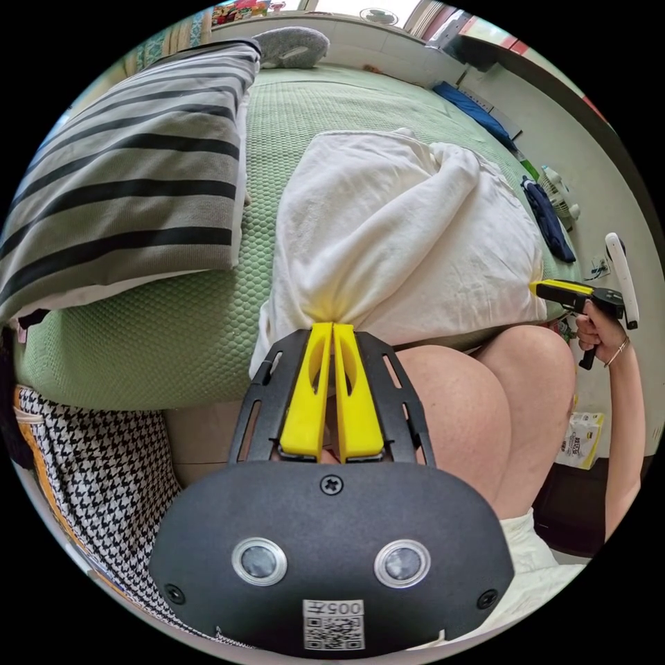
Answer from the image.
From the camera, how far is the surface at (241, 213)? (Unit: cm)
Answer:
Approximately 11.4 centimetres.
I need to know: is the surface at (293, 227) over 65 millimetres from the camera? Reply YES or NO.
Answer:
YES.
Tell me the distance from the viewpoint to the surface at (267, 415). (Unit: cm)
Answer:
Approximately 7.0 centimetres.
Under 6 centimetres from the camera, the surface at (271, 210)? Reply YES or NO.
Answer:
NO.
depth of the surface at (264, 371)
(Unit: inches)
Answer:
Approximately 3.4 inches.
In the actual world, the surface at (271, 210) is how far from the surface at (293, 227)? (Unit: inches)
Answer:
Approximately 1.3 inches.
